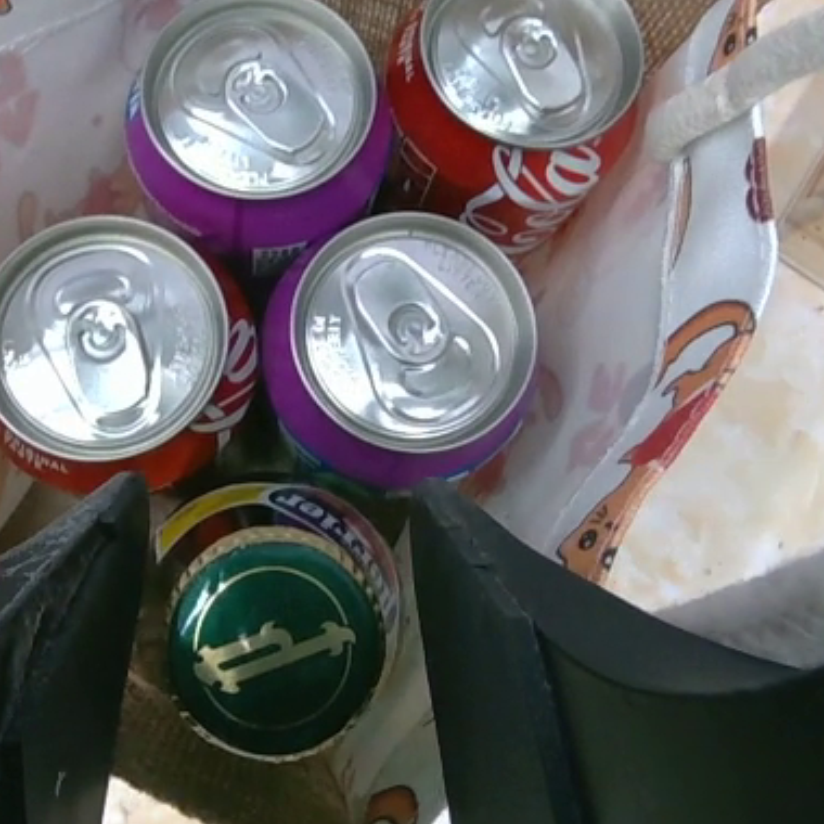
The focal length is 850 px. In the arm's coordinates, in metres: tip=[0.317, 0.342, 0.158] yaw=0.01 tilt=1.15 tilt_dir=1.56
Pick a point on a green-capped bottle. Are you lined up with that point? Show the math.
Green-capped bottle: at (276, 647)
Going straight down, the gripper lands at: (277, 502)
Gap right in the picture ≈ 0.000 m
Gap up in the picture ≈ -0.025 m
Picture right, in the arm's axes = (cos(yaw), sin(yaw)) = (cos(0.01), sin(0.01)) = (1.000, 0.010)
Picture up, in the arm's axes = (-sin(yaw), cos(yaw)) = (-0.010, 1.000)
Move = gap right × picture right + gap up × picture up = 0.000 × (1.000, 0.010) + (-0.025) × (-0.010, 1.000) = (0.000, -0.025) m
New position = tip + move = (0.317, 0.342) + (0.000, -0.025) = (0.317, 0.317) m
Length of the move = √(0.000² + (-0.025)²) = 0.025 m
Lined up (within 0.02 m)? 0.025 ≥ 0.02, so no
